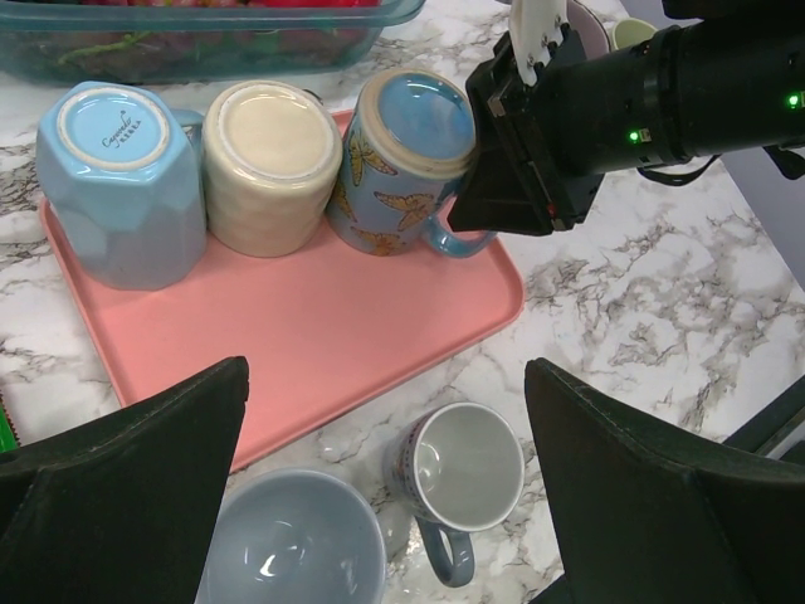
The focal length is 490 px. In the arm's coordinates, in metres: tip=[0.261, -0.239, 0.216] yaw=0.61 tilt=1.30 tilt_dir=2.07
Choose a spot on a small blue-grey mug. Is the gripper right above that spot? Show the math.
Small blue-grey mug: pixel (409, 139)
Spot straight below the gripper: (288, 448)
Gap right in the picture: about 0.039 m
Gap up in the picture: about 0.166 m
Picture right, in the arm's axes = (cos(yaw), sin(yaw)) = (cos(0.61), sin(0.61)) = (0.820, 0.573)
Picture up, in the arm's axes = (-sin(yaw), cos(yaw)) = (-0.573, 0.820)
Move = gap right * picture right + gap up * picture up = 0.039 * (0.820, 0.573) + 0.166 * (-0.573, 0.820) = (-0.063, 0.158) m
New position = tip + move = (0.261, -0.239) + (-0.063, 0.158) = (0.198, -0.081) m
Distance to move = sqrt((-0.063)^2 + 0.158^2) = 0.170 m
Lined up (within 0.02 m)? 0.170 >= 0.02, so no
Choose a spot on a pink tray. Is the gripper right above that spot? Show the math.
Pink tray: pixel (333, 324)
Spot straight below the gripper: (288, 448)
Gap right in the picture: about 0.024 m
Gap up in the picture: about 0.088 m
Picture right, in the arm's axes = (cos(yaw), sin(yaw)) = (cos(0.61), sin(0.61)) = (0.820, 0.573)
Picture up, in the arm's axes = (-sin(yaw), cos(yaw)) = (-0.573, 0.820)
Move = gap right * picture right + gap up * picture up = 0.024 * (0.820, 0.573) + 0.088 * (-0.573, 0.820) = (-0.031, 0.086) m
New position = tip + move = (0.261, -0.239) + (-0.031, 0.086) = (0.230, -0.153) m
Distance to move = sqrt((-0.031)^2 + 0.086^2) = 0.091 m
Lined up (within 0.02 m)? 0.091 >= 0.02, so no
